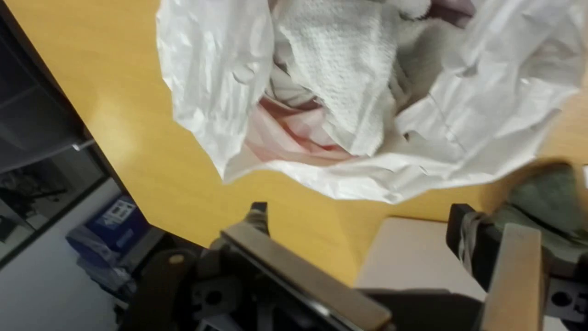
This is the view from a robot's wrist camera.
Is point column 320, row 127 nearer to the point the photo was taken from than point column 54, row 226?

Yes.

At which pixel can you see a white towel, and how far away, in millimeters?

column 342, row 68, 273 mm

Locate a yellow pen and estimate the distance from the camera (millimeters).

I don't see the yellow pen anywhere in the frame.

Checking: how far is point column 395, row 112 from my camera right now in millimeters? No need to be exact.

292 mm.

